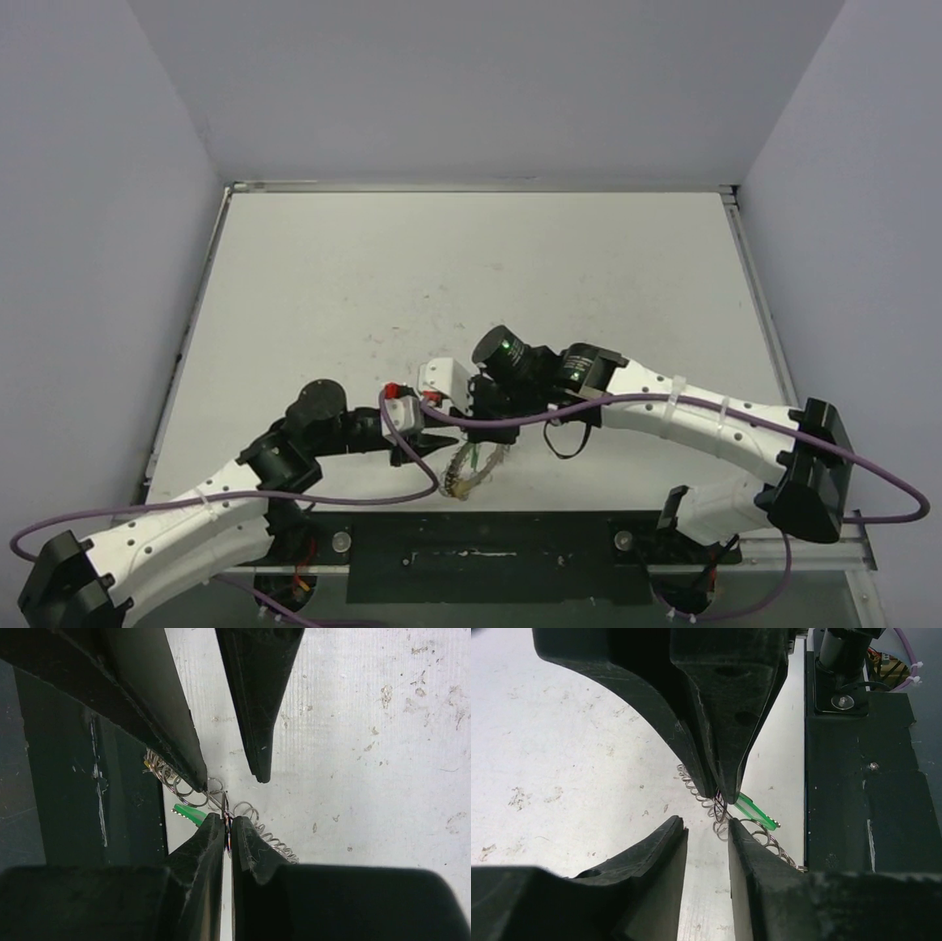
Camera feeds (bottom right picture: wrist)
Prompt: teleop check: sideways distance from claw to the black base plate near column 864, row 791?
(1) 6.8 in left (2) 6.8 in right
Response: 2

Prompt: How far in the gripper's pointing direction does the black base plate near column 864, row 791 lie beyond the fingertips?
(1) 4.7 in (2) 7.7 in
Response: 1

